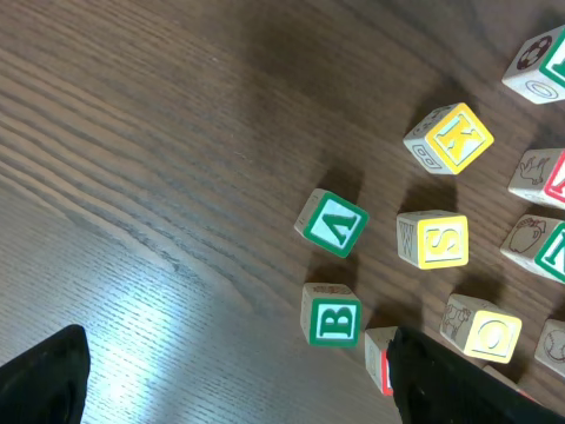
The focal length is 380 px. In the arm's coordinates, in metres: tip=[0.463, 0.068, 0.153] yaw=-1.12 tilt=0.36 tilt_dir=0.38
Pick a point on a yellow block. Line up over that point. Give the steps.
Yellow block: pixel (459, 137)
Where the gripper would land: (227, 240)
Offset right in the image ≈ 0.132 m
Offset up in the image ≈ 0.066 m
Image right, in the arm's axes = (cos(yaw), sin(yaw)) = (cos(-1.12), sin(-1.12)) = (0.436, -0.900)
Image up, in the arm's axes = (-sin(yaw), cos(yaw)) = (0.900, 0.436)
Move = offset right * image right + offset up * image up = 0.132 * (0.436, -0.900) + 0.066 * (0.900, 0.436) = (0.117, -0.090) m
Goal = tip + move = (0.463, 0.068) + (0.117, -0.090) = (0.580, -0.022) m
Distance to move = sqrt(0.117^2 + (-0.090)^2) = 0.148 m
Lined up to begin with (within 0.02 m)? 0.148 >= 0.02, so no
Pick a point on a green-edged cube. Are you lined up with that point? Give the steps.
Green-edged cube: pixel (331, 223)
Where the gripper would land: (227, 240)
Offset right in the image ≈ 0.060 m
Offset up in the image ≈ 0.016 m
Image right, in the arm's axes = (cos(yaw), sin(yaw)) = (cos(-1.12), sin(-1.12)) = (0.436, -0.900)
Image up, in the arm's axes = (-sin(yaw), cos(yaw)) = (0.900, 0.436)
Move = offset right * image right + offset up * image up = 0.060 * (0.436, -0.900) + 0.016 * (0.900, 0.436) = (0.041, -0.047) m
Goal = tip + move = (0.463, 0.068) + (0.041, -0.047) = (0.504, 0.021) m
Distance to move = sqrt(0.041^2 + (-0.047)^2) = 0.062 m
Lined up (within 0.02 m)? 0.062 >= 0.02, so no
